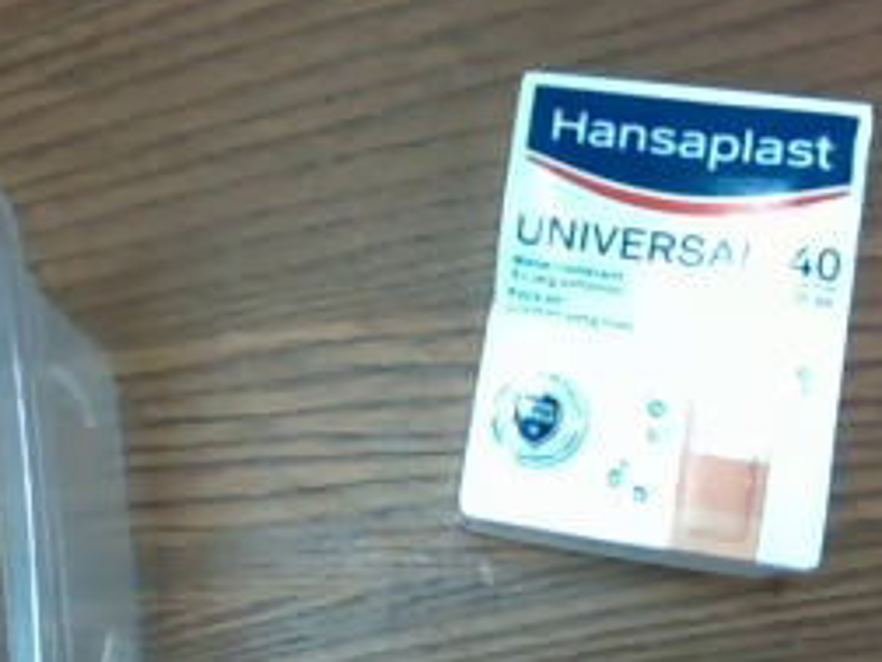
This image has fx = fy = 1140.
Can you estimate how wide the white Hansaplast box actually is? ~7.7 cm.
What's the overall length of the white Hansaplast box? ~11.0 cm.
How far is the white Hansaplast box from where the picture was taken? ~25.7 cm.
